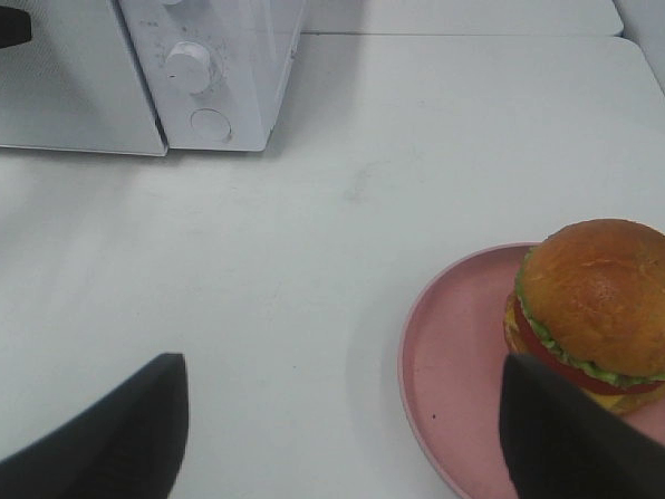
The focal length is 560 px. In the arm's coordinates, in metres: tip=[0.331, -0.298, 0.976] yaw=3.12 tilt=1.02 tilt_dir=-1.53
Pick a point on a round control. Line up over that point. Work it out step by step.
Round control: pixel (191, 66)
Where the gripper would land: below the picture
Gap right in the picture ≈ -0.130 m
Gap up in the picture ≈ 0.335 m
Picture right, in the arm's axes = (cos(yaw), sin(yaw)) = (cos(3.12), sin(3.12)) = (-1.000, 0.022)
Picture up, in the arm's axes = (-sin(yaw), cos(yaw)) = (-0.022, -1.000)
Move = gap right × picture right + gap up × picture up = -0.130 × (-1.000, 0.022) + 0.335 × (-0.022, -1.000) = (0.123, -0.338) m
Goal = tip + move = (0.331, -0.298) + (0.123, -0.338) = (0.454, -0.636) m
Distance to move = √(0.123² + (-0.338)²) = 0.360 m
Lined up before the move (within 0.02 m)? 0.360 ≥ 0.02, so no
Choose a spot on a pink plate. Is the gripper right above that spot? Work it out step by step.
Pink plate: pixel (453, 351)
Where the gripper would land: below the picture
Gap right in the picture ≈ 0.058 m
Gap up in the picture ≈ 0.131 m
Picture right, in the arm's axes = (cos(yaw), sin(yaw)) = (cos(3.12), sin(3.12)) = (-1.000, 0.022)
Picture up, in the arm's axes = (-sin(yaw), cos(yaw)) = (-0.022, -1.000)
Move = gap right × picture right + gap up × picture up = 0.058 × (-1.000, 0.022) + 0.131 × (-0.022, -1.000) = (-0.061, -0.130) m
Goal = tip + move = (0.331, -0.298) + (-0.061, -0.130) = (0.270, -0.428) m
Distance to move = √((-0.061)² + (-0.130)²) = 0.144 m
Lined up (within 0.02 m)? 0.144 ≥ 0.02, so no
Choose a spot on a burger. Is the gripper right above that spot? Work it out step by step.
Burger: pixel (605, 304)
Where the gripper would land: below the picture
Gap right in the picture ≈ 0.131 m
Gap up in the picture ≈ 0.112 m
Picture right, in the arm's axes = (cos(yaw), sin(yaw)) = (cos(3.12), sin(3.12)) = (-1.000, 0.022)
Picture up, in the arm's axes = (-sin(yaw), cos(yaw)) = (-0.022, -1.000)
Move = gap right × picture right + gap up × picture up = 0.131 × (-1.000, 0.022) + 0.112 × (-0.022, -1.000) = (-0.133, -0.109) m
Goal = tip + move = (0.331, -0.298) + (-0.133, -0.109) = (0.198, -0.407) m
Distance to move = √((-0.133)² + (-0.109)²) = 0.172 m
Lined up (within 0.02 m)? 0.172 ≥ 0.02, so no
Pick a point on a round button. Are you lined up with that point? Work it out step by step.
Round button: pixel (213, 127)
Where the gripper would land: below the picture
Gap right in the picture ≈ -0.135 m
Gap up in the picture ≈ 0.348 m
Picture right, in the arm's axes = (cos(yaw), sin(yaw)) = (cos(3.12), sin(3.12)) = (-1.000, 0.022)
Picture up, in the arm's axes = (-sin(yaw), cos(yaw)) = (-0.022, -1.000)
Move = gap right × picture right + gap up × picture up = -0.135 × (-1.000, 0.022) + 0.348 × (-0.022, -1.000) = (0.127, -0.351) m
Goal = tip + move = (0.331, -0.298) + (0.127, -0.351) = (0.458, -0.649) m
Distance to move = √(0.127² + (-0.351)²) = 0.373 m
Lined up (within 0.02 m)? 0.373 ≥ 0.02, so no
